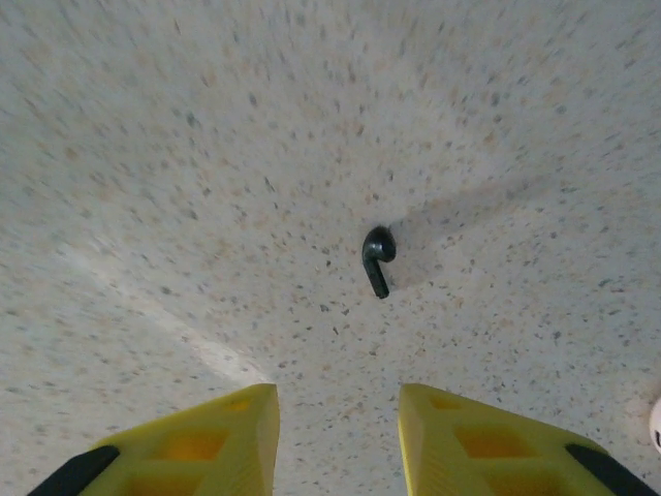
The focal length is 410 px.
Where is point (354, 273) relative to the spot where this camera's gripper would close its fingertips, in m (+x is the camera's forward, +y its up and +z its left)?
(0.087, 0.025, -0.009)

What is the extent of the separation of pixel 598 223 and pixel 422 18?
0.381 feet

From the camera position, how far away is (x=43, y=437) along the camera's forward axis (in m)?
0.195

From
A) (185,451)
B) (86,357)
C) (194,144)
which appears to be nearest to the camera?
(185,451)

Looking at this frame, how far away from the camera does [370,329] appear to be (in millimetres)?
187

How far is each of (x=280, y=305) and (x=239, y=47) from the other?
108mm

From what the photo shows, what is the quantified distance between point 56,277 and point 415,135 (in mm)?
168

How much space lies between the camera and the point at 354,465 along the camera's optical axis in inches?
8.03

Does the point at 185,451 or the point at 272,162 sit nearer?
the point at 185,451

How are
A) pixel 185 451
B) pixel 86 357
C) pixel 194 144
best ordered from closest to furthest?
pixel 185 451 < pixel 194 144 < pixel 86 357

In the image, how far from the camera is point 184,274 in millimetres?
178

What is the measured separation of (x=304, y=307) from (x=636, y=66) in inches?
6.71

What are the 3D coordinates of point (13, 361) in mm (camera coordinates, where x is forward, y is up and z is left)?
(186, -51, 148)

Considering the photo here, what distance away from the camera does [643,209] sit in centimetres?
17.6

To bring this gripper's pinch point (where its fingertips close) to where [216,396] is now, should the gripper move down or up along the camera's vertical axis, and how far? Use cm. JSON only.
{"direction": "down", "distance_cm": 3.4}

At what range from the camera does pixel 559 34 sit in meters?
0.159

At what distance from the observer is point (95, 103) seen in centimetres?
16.1

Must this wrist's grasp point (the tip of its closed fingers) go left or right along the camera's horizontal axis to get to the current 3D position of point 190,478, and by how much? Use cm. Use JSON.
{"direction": "left", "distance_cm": 2.2}

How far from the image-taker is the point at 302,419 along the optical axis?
197 millimetres

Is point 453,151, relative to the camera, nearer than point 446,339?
Yes

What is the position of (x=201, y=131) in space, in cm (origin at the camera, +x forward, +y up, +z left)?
(16.4, 4.9, 5.3)

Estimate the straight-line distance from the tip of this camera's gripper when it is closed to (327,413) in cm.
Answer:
11.2

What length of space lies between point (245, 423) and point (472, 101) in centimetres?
15.0

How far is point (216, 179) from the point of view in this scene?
0.169 metres

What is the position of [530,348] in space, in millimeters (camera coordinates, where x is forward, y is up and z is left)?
(191, -46, -94)

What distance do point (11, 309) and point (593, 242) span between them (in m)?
0.263

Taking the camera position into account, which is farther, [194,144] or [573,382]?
[573,382]
